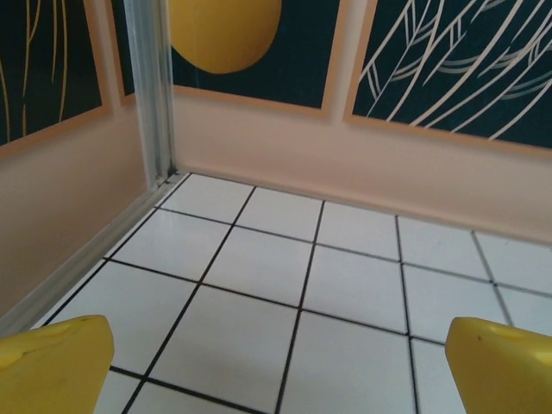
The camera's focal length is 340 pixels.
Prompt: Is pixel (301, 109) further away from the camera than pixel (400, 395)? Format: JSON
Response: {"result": true}

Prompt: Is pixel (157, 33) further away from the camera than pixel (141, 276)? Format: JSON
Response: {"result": true}

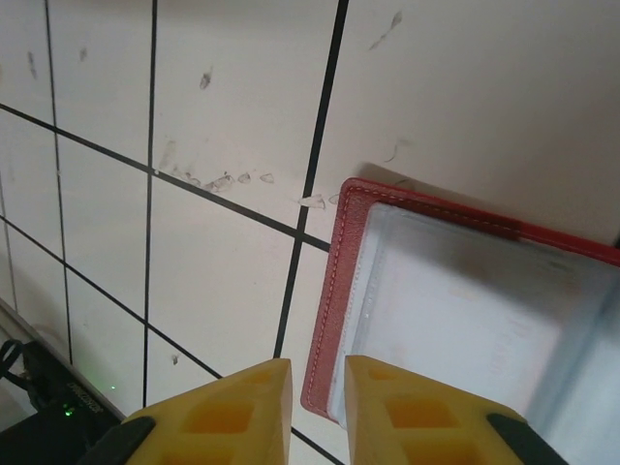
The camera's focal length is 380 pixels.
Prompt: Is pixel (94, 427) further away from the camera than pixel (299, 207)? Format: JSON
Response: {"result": true}

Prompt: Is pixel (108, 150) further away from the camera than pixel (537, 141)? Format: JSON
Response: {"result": true}

